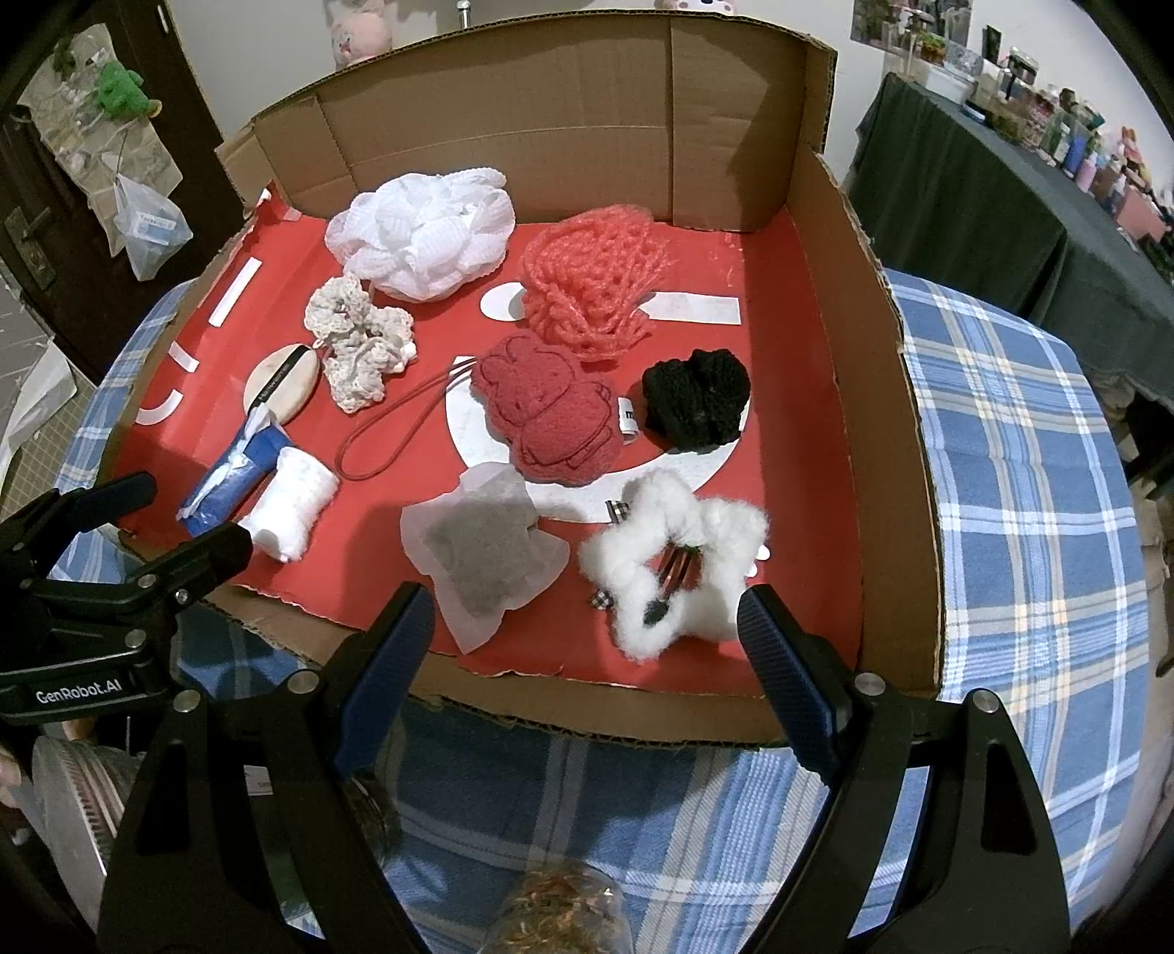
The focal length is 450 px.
Q1. Measured from the camera, what are the coordinates of the white fluffy star clip along x forward, y left, z up? Please use centimetres.
A1. [14.7, -3.0, -3.2]

Q2. Find the red rabbit sponge in the camera frame (x forward, y left, z up) and report its coordinates in centimetres.
A2. [15.7, 1.1, 2.1]

Q3. What is the camera-relative position of the grey star sachet, in centimetres, with the axes x forward, y left, z up?
A3. [15.3, 3.4, -3.0]

Q4. Determine the 3D coordinates of the black scrunchie in the camera frame, defined as x forward, y left, z up, and express them in centimetres.
A4. [15.8, -4.2, 2.6]

